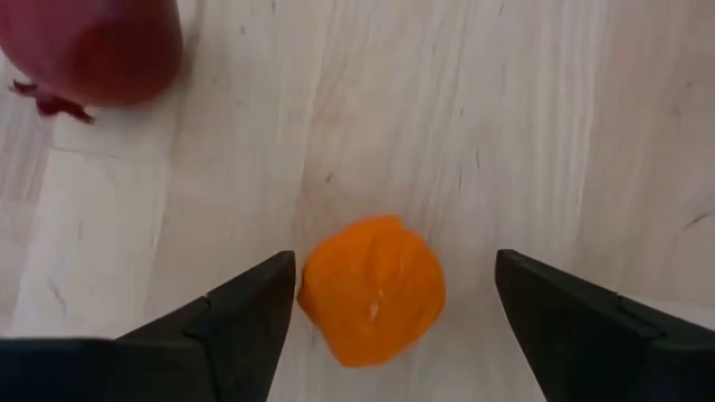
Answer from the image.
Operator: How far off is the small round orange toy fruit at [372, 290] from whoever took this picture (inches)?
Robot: 3.7 inches.
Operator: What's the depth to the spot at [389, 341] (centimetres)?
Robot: 9.3 centimetres.
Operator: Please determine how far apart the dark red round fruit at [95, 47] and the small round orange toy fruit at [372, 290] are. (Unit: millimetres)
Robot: 99 millimetres.
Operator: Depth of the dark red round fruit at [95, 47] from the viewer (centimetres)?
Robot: 9.6 centimetres.
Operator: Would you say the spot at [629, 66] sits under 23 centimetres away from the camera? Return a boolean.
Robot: True
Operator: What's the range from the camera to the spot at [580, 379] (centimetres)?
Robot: 7.1 centimetres.
